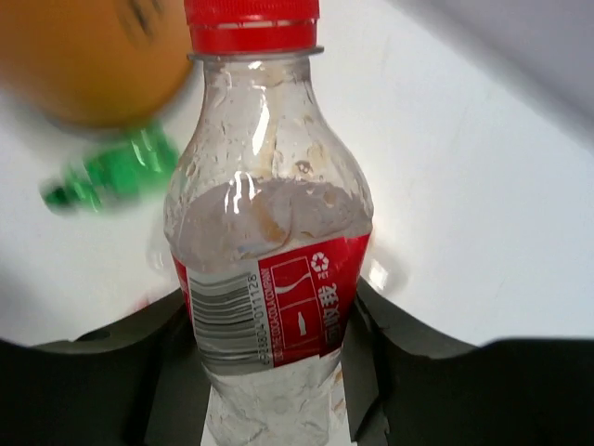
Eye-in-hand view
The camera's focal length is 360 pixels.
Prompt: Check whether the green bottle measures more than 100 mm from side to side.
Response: no

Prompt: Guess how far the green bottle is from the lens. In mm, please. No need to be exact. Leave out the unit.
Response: 432

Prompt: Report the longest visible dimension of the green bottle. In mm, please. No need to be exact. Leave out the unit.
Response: 175

